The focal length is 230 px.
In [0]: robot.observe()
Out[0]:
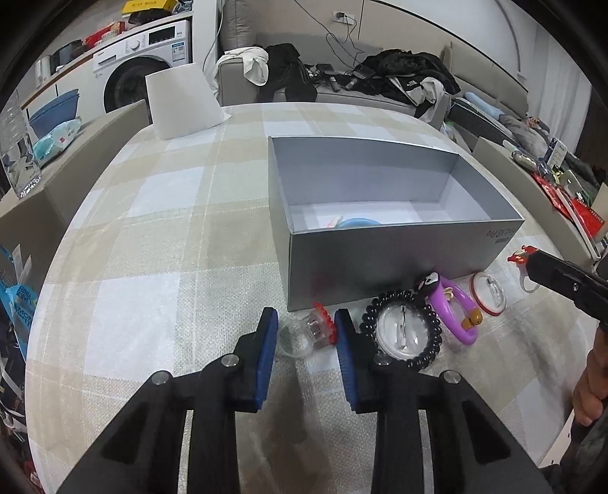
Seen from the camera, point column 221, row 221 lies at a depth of 18 cm.
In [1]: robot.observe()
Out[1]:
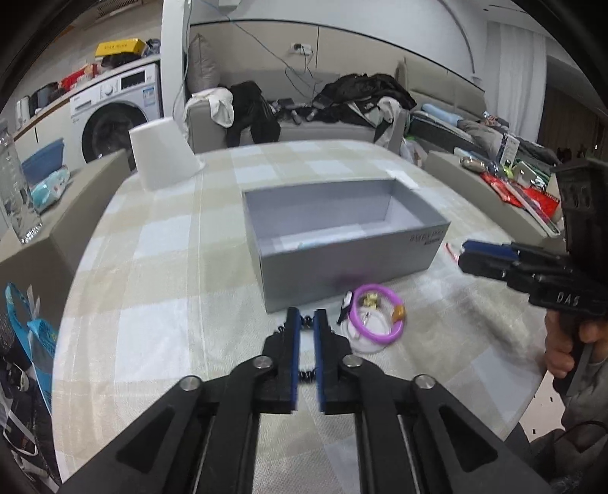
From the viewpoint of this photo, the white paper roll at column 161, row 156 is 33 cm away.
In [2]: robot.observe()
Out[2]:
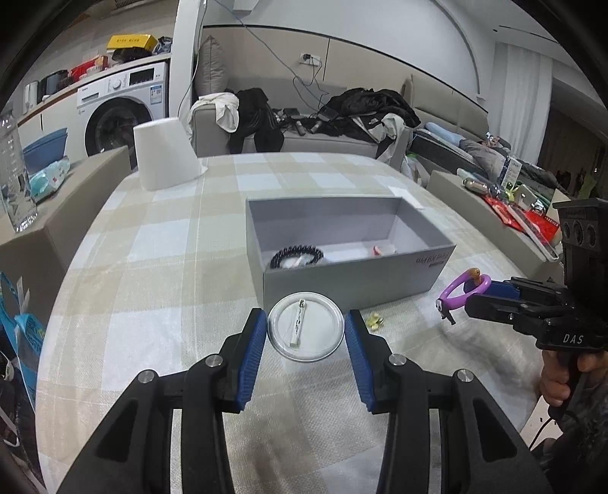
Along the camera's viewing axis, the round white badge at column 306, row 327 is 12 cm out.
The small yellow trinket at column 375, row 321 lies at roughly 19 cm from the camera.
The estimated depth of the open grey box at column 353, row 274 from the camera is 16 cm.
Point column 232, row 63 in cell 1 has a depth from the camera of 121 cm.
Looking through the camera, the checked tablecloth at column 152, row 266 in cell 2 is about 21 cm away.
